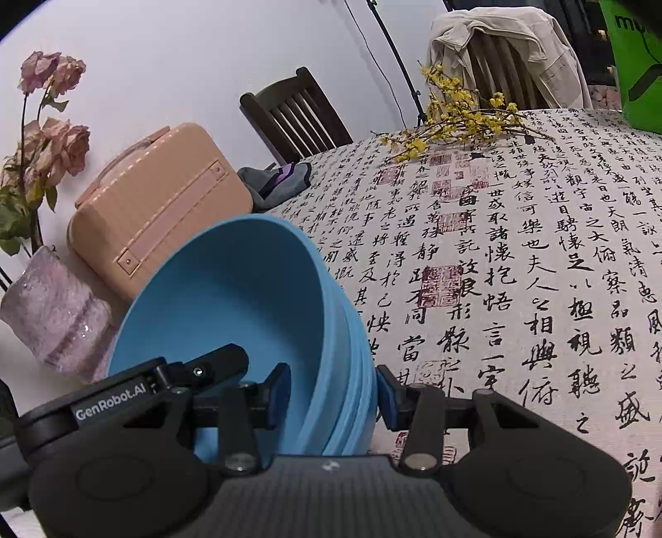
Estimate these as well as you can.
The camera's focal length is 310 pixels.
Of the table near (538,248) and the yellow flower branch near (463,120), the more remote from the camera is the yellow flower branch.
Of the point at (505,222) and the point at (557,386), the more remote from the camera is the point at (505,222).
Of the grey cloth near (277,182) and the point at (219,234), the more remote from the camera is the grey cloth near (277,182).
